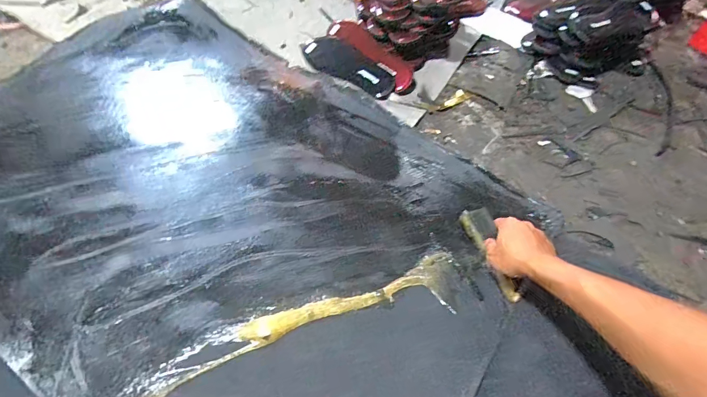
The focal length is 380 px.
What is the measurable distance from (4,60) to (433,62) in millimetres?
922

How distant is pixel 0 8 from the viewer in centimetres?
91.4

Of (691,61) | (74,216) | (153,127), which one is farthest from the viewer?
(691,61)

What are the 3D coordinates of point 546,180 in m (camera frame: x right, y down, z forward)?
(0.374, -0.035, 0.735)

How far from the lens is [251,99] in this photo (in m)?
0.79

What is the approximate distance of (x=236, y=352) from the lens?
1.679ft

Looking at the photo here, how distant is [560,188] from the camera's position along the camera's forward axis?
726 mm

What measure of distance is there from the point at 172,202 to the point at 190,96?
255mm

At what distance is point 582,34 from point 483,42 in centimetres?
21.4

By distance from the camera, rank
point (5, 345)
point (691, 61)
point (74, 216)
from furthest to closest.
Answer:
point (691, 61) > point (74, 216) > point (5, 345)

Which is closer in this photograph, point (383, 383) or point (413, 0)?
point (383, 383)

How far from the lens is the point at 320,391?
1.600 ft

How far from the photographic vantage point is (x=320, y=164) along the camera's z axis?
0.72m

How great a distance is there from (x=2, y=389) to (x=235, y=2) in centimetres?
90.0

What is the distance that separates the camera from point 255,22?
93.1cm

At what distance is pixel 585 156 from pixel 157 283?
0.82 metres

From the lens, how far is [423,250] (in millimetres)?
622

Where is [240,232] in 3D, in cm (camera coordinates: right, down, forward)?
(-18.5, 5.6, 62.2)

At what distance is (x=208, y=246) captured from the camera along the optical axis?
0.60 metres

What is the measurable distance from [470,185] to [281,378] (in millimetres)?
449

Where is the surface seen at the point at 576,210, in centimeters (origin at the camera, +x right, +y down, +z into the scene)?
(40.9, 2.1, 69.6)

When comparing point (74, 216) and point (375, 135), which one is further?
point (375, 135)

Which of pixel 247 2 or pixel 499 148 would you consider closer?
pixel 499 148
